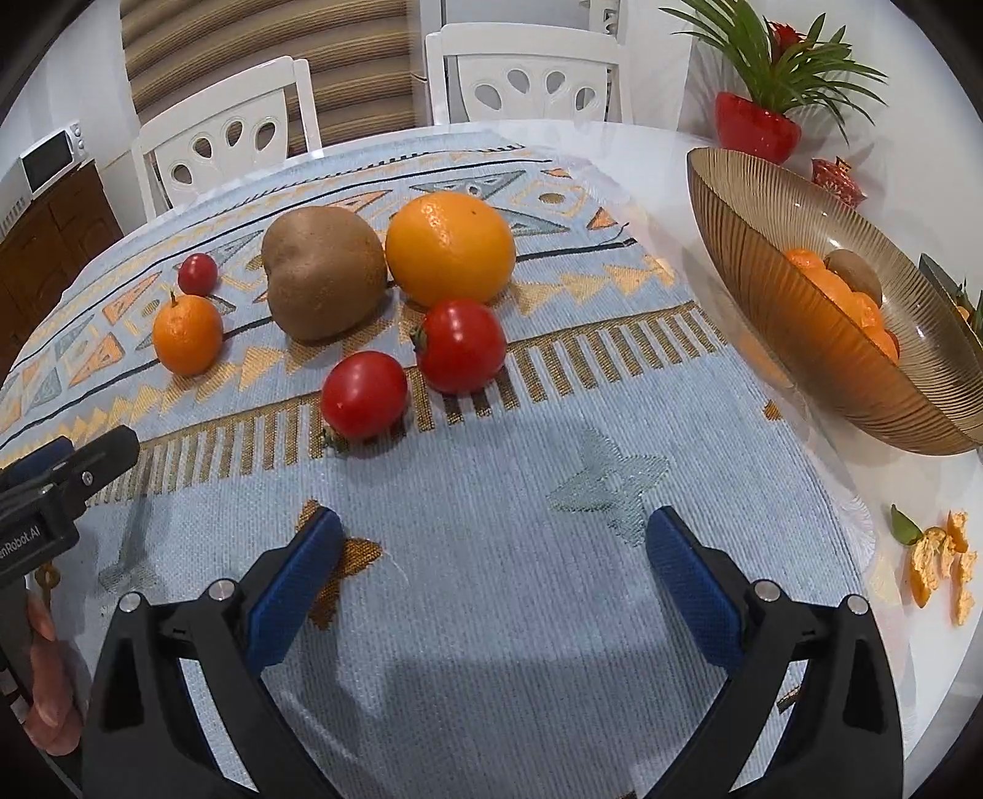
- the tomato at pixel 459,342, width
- about 30 millimetres
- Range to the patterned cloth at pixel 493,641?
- about 92 millimetres
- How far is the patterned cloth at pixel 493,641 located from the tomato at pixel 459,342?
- about 92 millimetres
